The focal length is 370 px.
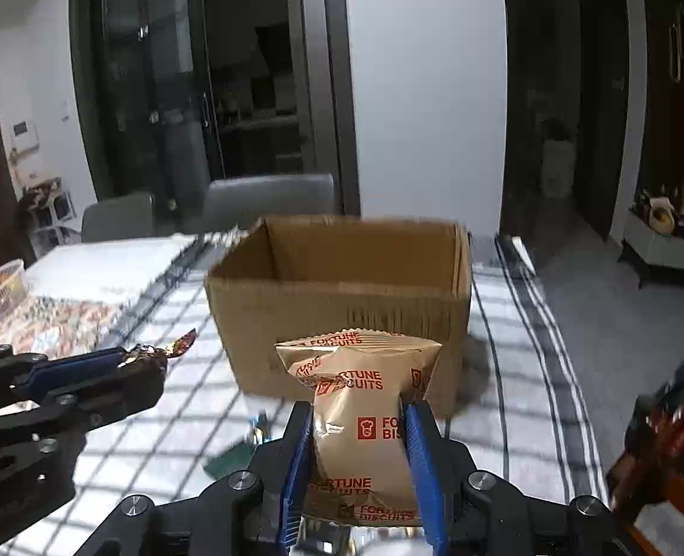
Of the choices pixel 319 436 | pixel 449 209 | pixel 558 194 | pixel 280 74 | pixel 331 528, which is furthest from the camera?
pixel 280 74

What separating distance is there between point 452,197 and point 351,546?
140.5cm

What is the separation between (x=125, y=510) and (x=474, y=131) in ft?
4.888

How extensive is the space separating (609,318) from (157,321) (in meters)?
1.969

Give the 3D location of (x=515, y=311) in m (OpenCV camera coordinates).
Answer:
(0.249, 0.044, 0.486)

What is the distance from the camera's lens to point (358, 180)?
151.0 cm

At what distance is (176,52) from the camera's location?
144.0 cm

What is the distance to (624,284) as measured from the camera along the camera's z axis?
1.783 meters

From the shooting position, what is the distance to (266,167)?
139.46 inches

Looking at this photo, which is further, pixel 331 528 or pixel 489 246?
pixel 489 246

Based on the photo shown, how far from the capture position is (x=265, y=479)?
0.258 ft

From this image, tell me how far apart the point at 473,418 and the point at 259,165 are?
141.37 inches

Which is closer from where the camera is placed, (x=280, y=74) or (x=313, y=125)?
(x=313, y=125)

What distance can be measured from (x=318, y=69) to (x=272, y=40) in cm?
233.6

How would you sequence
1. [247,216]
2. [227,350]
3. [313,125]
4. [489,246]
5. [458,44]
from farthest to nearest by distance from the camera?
1. [313,125]
2. [458,44]
3. [247,216]
4. [489,246]
5. [227,350]

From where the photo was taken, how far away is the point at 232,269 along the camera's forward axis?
1.214 feet

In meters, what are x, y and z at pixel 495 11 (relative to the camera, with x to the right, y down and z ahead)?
(0.546, -1.018, 1.013)

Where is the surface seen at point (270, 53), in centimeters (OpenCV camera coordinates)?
(-75.0, -231.1, 320.3)

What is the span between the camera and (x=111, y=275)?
29.21 inches

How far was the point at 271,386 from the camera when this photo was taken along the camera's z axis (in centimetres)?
37.3

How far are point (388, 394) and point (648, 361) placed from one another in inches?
71.82

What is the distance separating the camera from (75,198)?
6.114 feet

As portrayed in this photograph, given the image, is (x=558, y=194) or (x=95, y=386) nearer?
(x=95, y=386)
